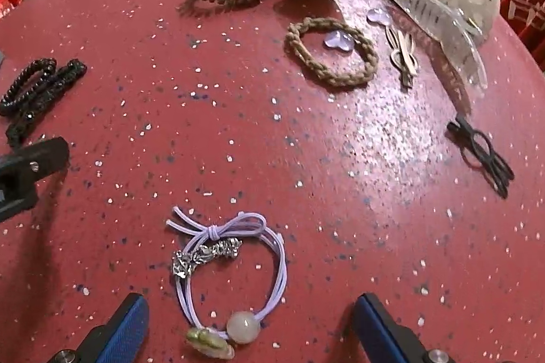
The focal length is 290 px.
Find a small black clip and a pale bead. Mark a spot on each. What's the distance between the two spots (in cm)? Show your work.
Small black clip: pixel (462, 131), depth ≈ 12.7 cm
Pale bead: pixel (243, 329), depth ≈ 11.2 cm
Gap in the image plane ≈ 15.4 cm
Depth gap = 12.7 − 11.2 = 1.5 cm
Straight-line distance = √(gap in the image plane² + depth gap²) = √(15.4² + 1.5²) = 15.5 cm
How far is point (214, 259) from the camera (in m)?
0.129
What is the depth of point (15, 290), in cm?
13.5
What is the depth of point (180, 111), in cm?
14.9
